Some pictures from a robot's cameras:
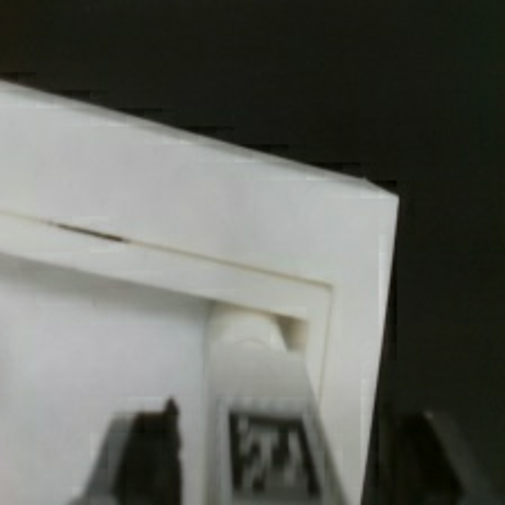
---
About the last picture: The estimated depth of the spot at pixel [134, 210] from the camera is 112 millimeters.
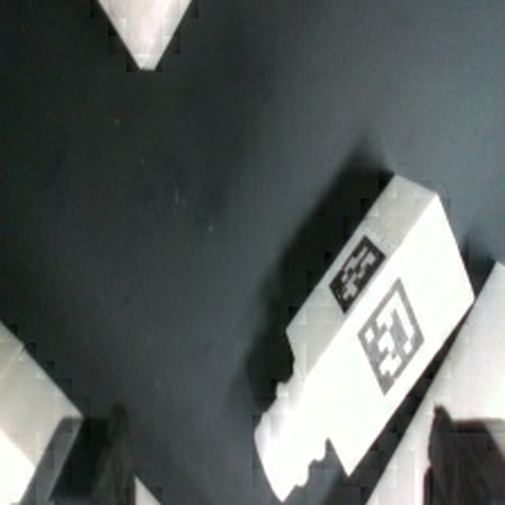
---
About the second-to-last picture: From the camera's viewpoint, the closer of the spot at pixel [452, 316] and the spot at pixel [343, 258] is the spot at pixel [343, 258].
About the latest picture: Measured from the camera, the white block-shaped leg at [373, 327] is 133 millimeters away.
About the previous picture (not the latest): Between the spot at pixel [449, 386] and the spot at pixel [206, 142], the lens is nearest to the spot at pixel [206, 142].
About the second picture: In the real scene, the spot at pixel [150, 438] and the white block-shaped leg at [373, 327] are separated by 98 millimeters, point to point.
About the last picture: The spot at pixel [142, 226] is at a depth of 145 millimeters.
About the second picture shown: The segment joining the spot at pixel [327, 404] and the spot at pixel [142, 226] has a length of 83 millimeters.
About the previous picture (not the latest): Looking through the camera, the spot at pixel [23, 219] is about 108 millimeters away.
